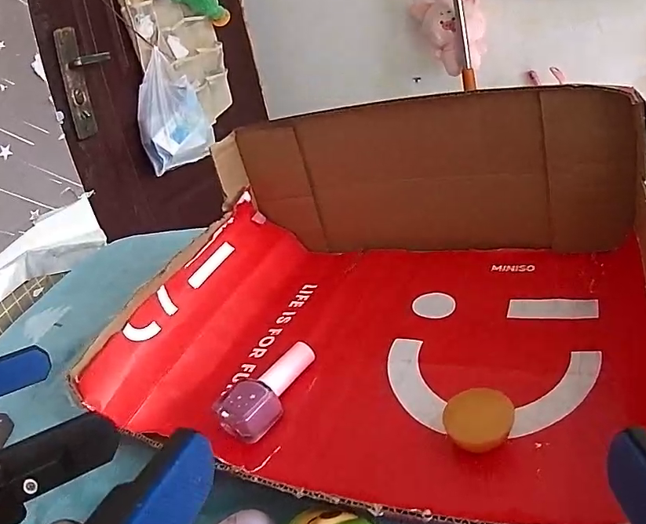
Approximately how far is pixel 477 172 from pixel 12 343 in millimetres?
583

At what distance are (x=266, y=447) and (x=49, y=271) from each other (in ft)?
2.431

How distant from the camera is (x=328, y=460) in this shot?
255mm

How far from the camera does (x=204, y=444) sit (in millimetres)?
108

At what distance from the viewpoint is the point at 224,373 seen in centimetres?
35.1

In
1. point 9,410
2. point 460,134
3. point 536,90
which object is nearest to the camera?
point 536,90

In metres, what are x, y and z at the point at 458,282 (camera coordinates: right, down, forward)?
(0.108, 0.016, 0.371)

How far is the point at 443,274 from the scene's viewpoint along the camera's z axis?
38.4 centimetres

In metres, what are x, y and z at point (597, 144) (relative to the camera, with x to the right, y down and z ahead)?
(0.196, -0.090, 0.302)

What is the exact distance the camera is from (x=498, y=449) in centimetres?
22.6

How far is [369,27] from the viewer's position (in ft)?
4.361

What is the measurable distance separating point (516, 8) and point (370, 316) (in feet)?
3.850

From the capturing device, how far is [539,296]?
32.5cm

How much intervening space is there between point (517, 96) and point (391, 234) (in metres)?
0.170

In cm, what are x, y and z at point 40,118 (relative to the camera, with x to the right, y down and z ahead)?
(-56.3, -28.2, 79.7)

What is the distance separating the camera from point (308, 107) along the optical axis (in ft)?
5.123

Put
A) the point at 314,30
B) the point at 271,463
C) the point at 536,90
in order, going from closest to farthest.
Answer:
the point at 271,463 < the point at 536,90 < the point at 314,30

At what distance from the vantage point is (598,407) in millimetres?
224

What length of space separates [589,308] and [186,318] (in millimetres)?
313

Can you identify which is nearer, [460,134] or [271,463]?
[271,463]

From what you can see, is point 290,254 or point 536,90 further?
point 290,254

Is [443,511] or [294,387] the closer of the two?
[443,511]

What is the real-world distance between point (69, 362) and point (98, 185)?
677 millimetres
